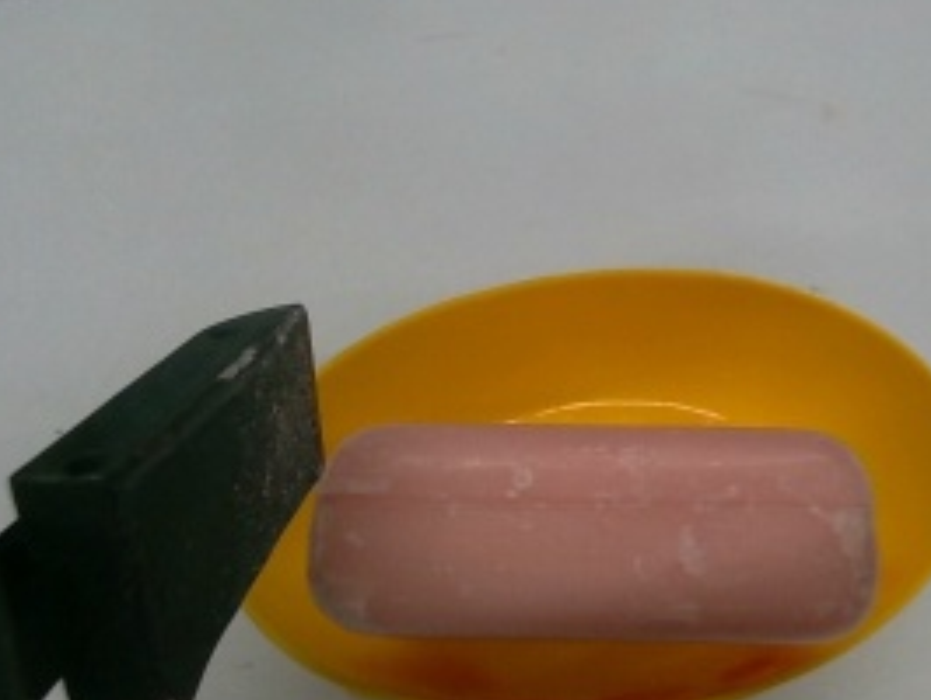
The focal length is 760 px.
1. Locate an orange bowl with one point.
[785, 351]
